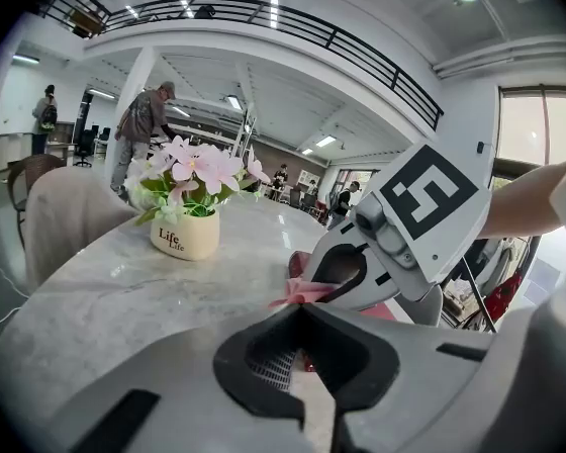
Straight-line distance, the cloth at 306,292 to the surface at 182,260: 217 millimeters.
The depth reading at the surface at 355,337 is 57 millimeters.
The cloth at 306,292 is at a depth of 137 millimeters.
